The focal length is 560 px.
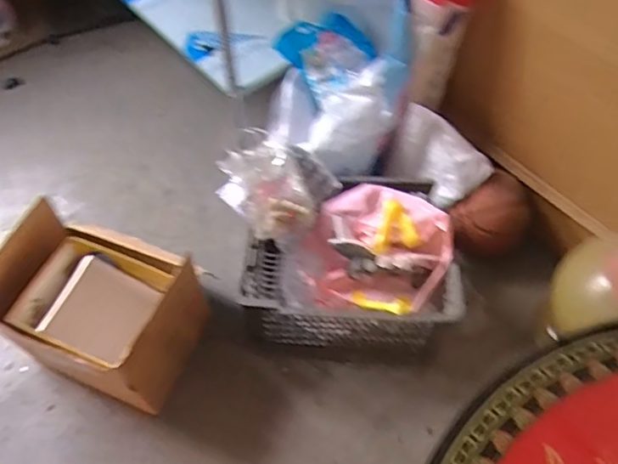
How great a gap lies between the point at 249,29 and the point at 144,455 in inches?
59.03

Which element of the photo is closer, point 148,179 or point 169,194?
point 169,194

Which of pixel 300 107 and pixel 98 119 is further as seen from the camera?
pixel 98 119

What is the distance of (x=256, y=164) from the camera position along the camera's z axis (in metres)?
1.30

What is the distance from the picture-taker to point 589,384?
694 millimetres

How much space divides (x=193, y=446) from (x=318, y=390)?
310 mm

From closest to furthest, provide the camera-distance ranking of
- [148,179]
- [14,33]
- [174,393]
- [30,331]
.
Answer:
[30,331], [174,393], [148,179], [14,33]

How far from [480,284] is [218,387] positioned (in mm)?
698

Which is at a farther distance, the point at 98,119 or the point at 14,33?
the point at 14,33

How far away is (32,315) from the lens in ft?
3.97

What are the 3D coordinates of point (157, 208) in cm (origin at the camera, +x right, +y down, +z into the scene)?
(-47.4, -7.3, 174.4)

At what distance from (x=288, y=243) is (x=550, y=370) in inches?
29.71

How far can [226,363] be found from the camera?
1.36 meters

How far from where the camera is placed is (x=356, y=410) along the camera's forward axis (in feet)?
4.22

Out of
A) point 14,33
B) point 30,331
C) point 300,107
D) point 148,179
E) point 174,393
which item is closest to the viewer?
point 30,331

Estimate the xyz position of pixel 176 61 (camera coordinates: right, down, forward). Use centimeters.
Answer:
(-45.2, -58.3, 190.9)

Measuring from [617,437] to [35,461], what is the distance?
3.906 feet

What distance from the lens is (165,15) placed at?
1.78m

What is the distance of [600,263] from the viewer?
1.09 meters

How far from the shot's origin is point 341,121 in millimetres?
1387

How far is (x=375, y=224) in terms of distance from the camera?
1.22 m

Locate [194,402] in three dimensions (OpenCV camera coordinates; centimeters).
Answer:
(-26.6, 39.6, 129.7)

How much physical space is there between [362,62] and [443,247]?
0.54 m
